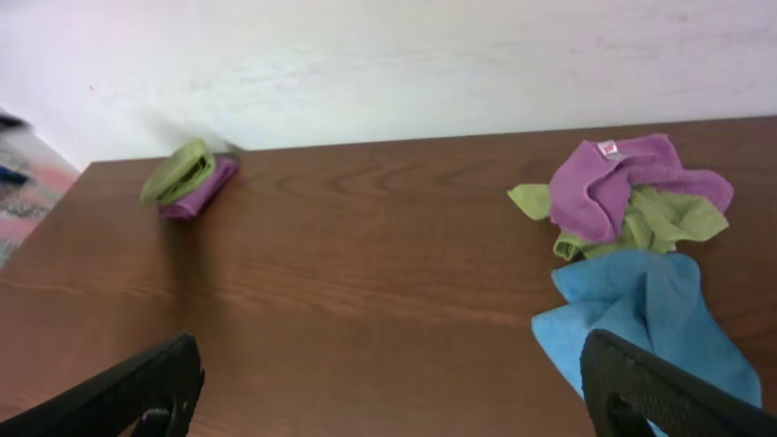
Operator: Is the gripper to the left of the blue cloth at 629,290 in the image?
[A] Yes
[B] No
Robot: A
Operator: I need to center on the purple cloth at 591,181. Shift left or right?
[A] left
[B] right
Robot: B
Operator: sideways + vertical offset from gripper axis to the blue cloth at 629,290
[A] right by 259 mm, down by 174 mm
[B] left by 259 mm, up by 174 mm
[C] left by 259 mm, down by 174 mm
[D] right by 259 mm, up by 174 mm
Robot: A
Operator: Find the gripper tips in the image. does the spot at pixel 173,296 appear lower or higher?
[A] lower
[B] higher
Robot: B
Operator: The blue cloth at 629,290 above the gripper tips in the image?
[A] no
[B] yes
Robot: B
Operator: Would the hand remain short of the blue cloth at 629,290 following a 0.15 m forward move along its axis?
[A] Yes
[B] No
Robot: A
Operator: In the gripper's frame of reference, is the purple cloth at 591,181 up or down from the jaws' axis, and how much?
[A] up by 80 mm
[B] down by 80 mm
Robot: B
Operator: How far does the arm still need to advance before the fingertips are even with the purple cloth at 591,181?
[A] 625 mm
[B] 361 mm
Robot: B
